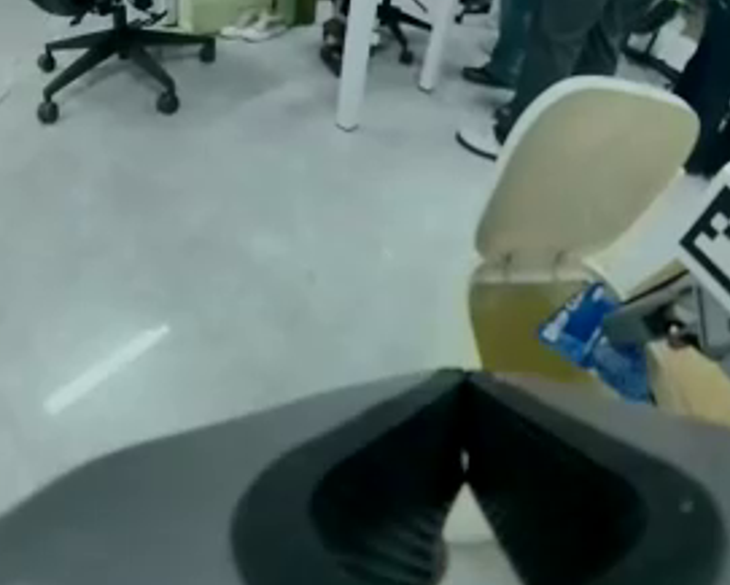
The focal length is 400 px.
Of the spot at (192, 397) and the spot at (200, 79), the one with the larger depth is the spot at (200, 79).
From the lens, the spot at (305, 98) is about one hundred thirty-two centimetres away.
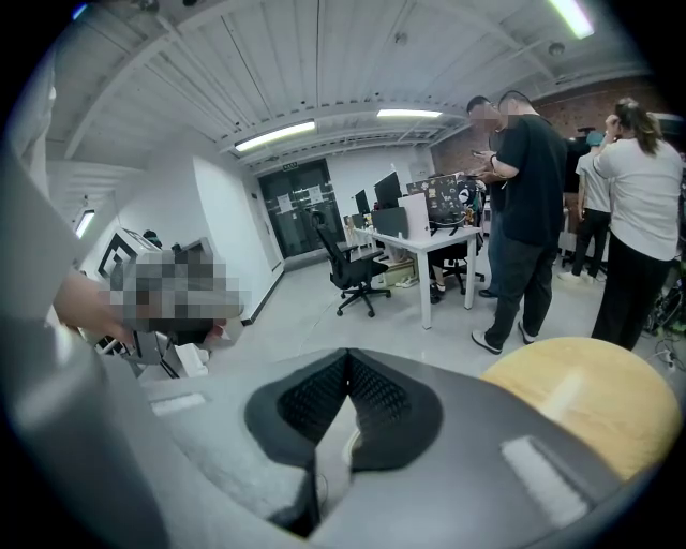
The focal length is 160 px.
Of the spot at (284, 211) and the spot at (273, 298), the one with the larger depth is the spot at (284, 211).
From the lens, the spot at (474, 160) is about two hundred sixty centimetres away.
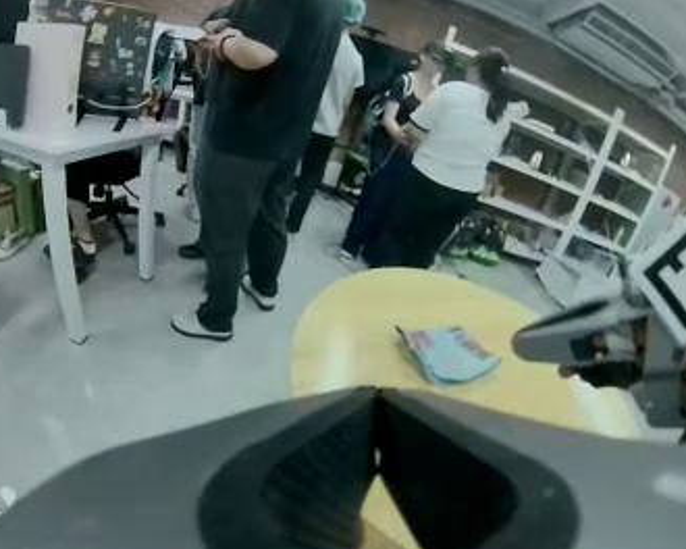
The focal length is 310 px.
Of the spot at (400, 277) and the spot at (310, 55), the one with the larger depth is the spot at (310, 55).
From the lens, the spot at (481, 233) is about two hundred eighty-eight centimetres away.
